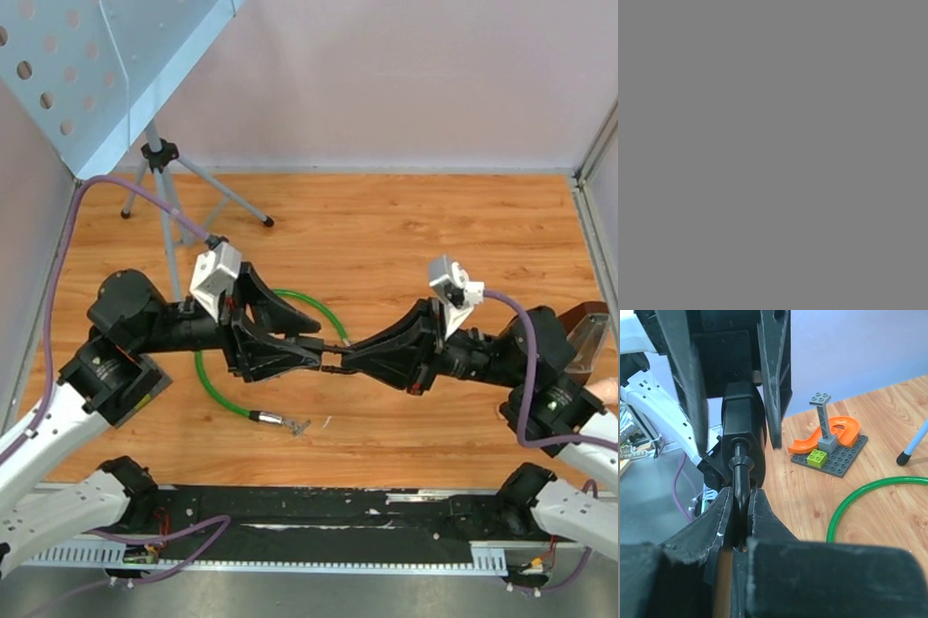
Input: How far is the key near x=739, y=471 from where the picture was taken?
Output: 14.1 cm
